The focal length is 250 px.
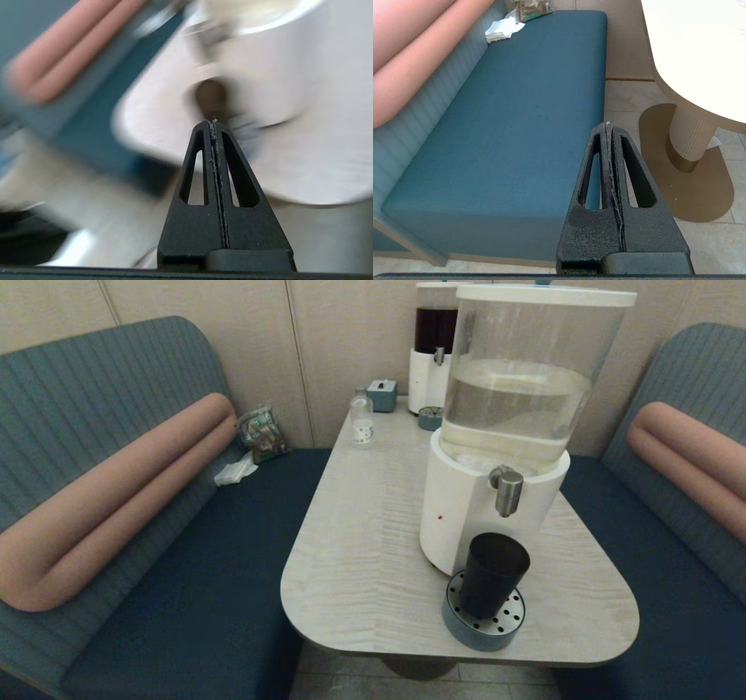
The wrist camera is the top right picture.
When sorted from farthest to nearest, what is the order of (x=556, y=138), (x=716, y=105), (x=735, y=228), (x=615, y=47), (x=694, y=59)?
(x=615, y=47) > (x=735, y=228) > (x=556, y=138) > (x=694, y=59) > (x=716, y=105)

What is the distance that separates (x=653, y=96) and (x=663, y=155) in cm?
49.9

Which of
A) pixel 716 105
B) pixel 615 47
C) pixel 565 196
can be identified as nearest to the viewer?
pixel 716 105

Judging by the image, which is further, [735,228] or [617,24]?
[617,24]

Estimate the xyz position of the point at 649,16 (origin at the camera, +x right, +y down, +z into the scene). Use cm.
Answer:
(20.9, -28.4, 56.8)

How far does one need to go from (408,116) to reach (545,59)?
21.39 inches

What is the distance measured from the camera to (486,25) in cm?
118.5

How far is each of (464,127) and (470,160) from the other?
14.0 cm

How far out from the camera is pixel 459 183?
0.665 meters

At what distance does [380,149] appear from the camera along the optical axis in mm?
646

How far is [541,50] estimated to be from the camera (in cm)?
109.5

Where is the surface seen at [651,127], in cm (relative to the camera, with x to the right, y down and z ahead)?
(49.8, -6.8, 131.5)

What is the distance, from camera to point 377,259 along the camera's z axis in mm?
1042

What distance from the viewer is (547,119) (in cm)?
79.7

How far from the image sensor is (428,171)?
0.703 metres

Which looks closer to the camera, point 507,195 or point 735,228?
point 507,195

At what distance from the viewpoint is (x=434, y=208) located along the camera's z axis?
629mm

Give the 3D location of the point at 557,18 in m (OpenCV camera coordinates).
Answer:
(-0.005, -0.624, 1.312)

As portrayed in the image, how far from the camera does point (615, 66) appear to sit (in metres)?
1.683

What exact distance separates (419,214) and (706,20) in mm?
814

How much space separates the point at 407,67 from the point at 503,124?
0.278m

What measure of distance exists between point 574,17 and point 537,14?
0.201 meters

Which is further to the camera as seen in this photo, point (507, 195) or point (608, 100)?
point (608, 100)
